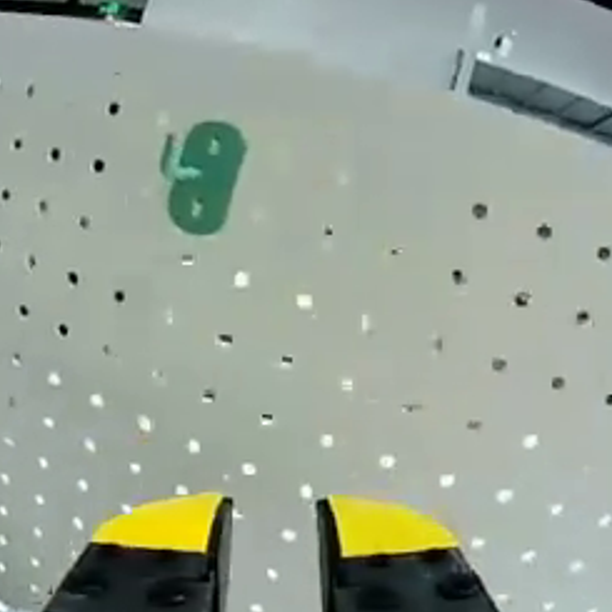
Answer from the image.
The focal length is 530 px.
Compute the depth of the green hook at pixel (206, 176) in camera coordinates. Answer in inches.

About 8.1 in.

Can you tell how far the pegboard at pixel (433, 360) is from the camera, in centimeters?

The camera is 18.6 cm from the pegboard at pixel (433, 360).

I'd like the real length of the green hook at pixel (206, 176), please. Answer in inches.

Maybe 1.8 in.

